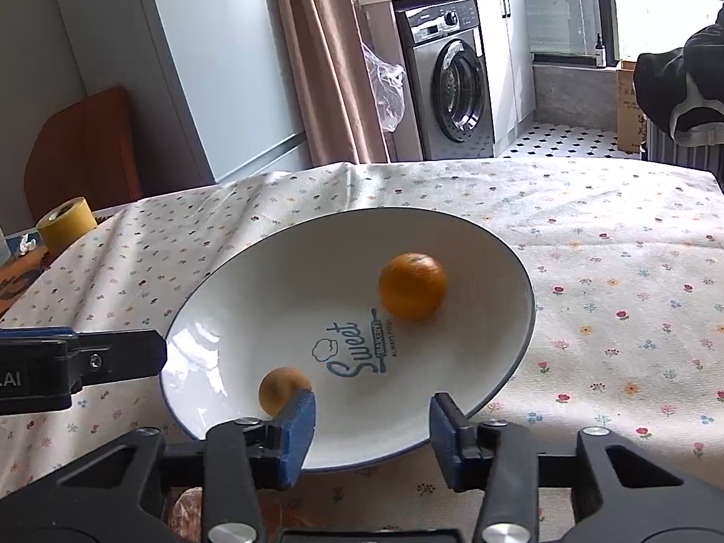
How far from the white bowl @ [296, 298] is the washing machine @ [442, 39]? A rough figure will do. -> About 164 cm, straight-line.
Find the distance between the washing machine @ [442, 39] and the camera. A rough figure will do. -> Maybe 159 cm.
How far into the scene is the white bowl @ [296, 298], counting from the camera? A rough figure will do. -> It's about 31 cm away.
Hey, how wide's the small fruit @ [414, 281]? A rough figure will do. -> 4 cm
